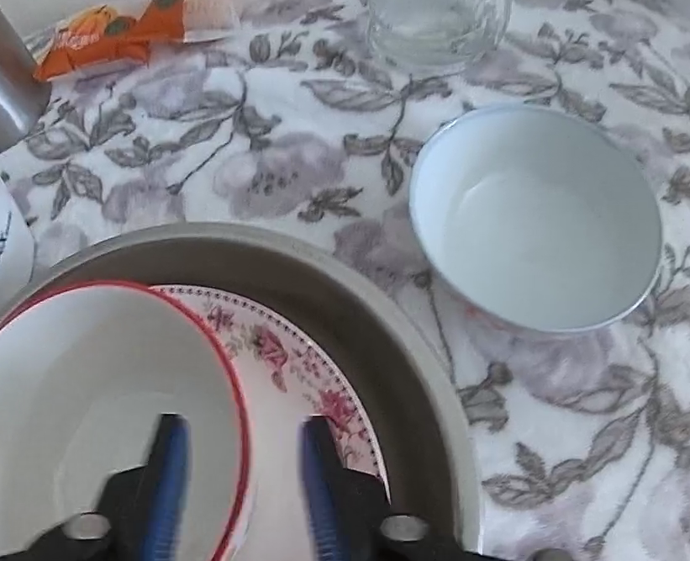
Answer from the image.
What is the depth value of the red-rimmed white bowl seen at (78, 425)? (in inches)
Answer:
7 inches
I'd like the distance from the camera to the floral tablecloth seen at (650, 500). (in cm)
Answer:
19 centimeters
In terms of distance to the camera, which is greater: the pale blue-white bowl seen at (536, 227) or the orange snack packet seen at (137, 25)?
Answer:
The orange snack packet
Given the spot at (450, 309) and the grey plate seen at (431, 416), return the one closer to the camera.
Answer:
The grey plate seen at (431, 416)
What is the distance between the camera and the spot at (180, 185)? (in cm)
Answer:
30 centimeters
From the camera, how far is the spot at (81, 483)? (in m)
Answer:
0.17 meters
